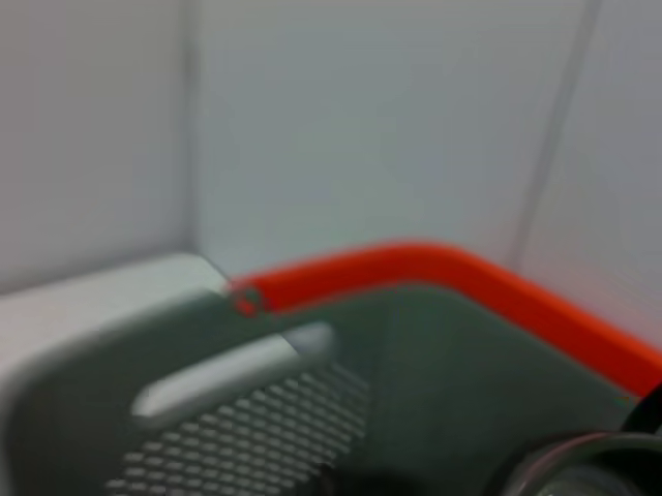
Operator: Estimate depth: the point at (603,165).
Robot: About 299 millimeters.
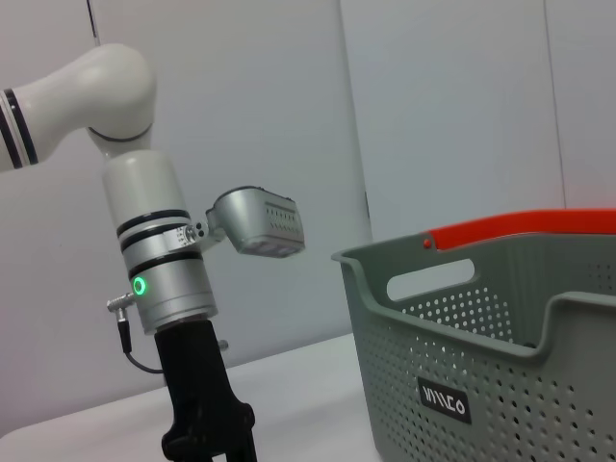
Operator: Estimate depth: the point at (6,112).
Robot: About 457 millimeters.
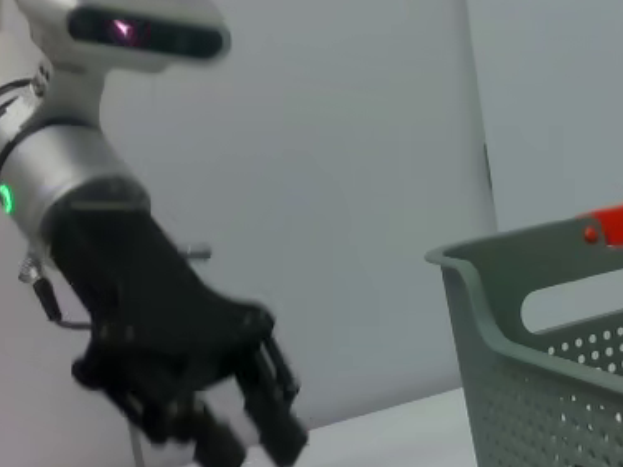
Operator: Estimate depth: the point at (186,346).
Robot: About 490 millimeters.
